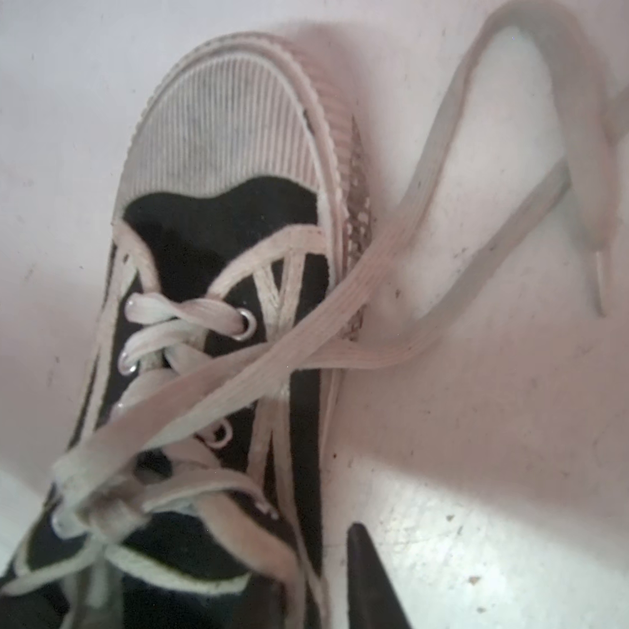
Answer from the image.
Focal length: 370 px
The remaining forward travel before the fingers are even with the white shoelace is 1.4 cm.
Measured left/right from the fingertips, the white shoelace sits 3.9 cm left.
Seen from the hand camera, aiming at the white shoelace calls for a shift up.
